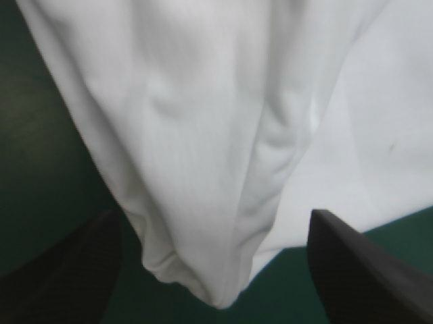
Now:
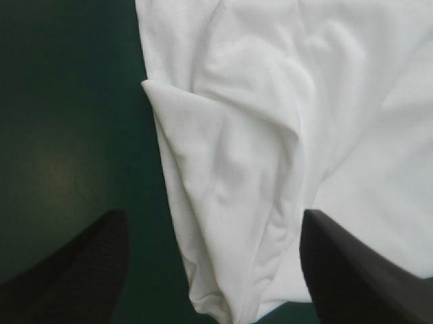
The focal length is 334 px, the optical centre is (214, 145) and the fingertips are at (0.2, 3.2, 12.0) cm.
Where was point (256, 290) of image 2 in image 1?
[244, 253]
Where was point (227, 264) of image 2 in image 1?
[191, 223]
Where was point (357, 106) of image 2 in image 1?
out of view
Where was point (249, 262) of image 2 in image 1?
[230, 215]
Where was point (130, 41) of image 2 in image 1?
out of view
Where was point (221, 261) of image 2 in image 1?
[180, 221]
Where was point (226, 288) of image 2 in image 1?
[196, 263]
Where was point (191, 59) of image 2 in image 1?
out of view
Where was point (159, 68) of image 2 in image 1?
out of view
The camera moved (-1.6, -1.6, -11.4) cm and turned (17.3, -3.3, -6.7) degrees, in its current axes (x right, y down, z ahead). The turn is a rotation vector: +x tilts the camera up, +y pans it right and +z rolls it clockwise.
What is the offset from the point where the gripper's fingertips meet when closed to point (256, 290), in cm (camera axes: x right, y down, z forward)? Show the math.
Match in image 1: (244, 253)
Lens distortion: small
Without the rotation = (244, 253) rotated by (-17.3, 3.3, 6.7) degrees = (249, 387)
Parallax in y = 387 - 290 = 97 px
Pixels from centre = 387 - 145 = 242 px
Depth = (focal length * move down - pixels from centre * move ahead) / parallax = (334 * (-1.6) - 242 * (-11.4)) / 97 = (-534.4 - (-2758.8)) / 97 = 2224.4 / 97 = 22.9 cm
Right of the camera = (x - centre x) * depth / focal length = (256 - 214) * 22.9 / 334 = 2.9 cm
Down from the camera = (y - centre y) * depth / focal length = (290 - 145) * 22.9 / 334 = 9.9 cm
From the fingertips = (right, down, depth) - fingertips = (2.9, 9.9, 22.9) - (0.2, 3.2, 12.0) = (2.7, 6.7, 10.9) cm
Between the fingers? no
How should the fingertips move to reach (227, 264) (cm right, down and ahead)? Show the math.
Match in image 1: (191, 223)
Lens distortion: small
Without the rotation = (191, 223) rotated by (-17.3, 3.3, 6.7) degrees = (192, 338)
Parallax in y = 338 - 264 = 74 px
Pixels from centre = 338 - 145 = 193 px
Depth = (focal length * move down - pixels from centre * move ahead) / parallax = (334 * (-1.6) - 193 * (-11.4)) / 74 = (-534.4 - (-2200.2)) / 74 = 1665.8 / 74 = 22.5 cm
Right of the camera = (x - centre x) * depth / focal length = (227 - 214) * 22.5 / 334 = 0.9 cm
Down from the camera = (y - centre y) * depth / focal length = (264 - 145) * 22.5 / 334 = 8.0 cm
From the fingertips = (right, down, depth) - fingertips = (0.9, 8.0, 22.5) - (0.2, 3.2, 12.0) = (0.7, 4.8, 10.5) cm
Between the fingers? no
